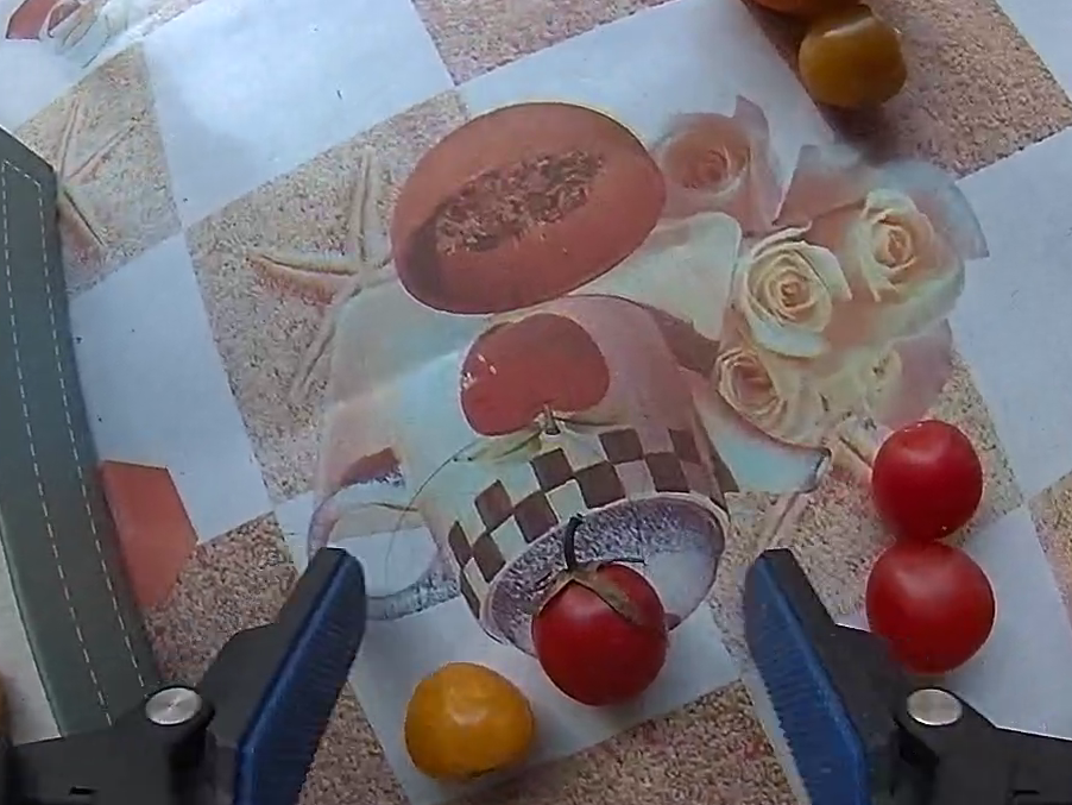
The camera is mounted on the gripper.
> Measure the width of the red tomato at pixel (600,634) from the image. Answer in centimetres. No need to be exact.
About 2 centimeters
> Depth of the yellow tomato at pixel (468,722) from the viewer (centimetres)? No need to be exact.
About 11 centimeters
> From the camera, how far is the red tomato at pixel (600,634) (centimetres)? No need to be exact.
About 11 centimeters
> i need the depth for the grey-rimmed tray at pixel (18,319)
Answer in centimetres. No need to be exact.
About 12 centimeters
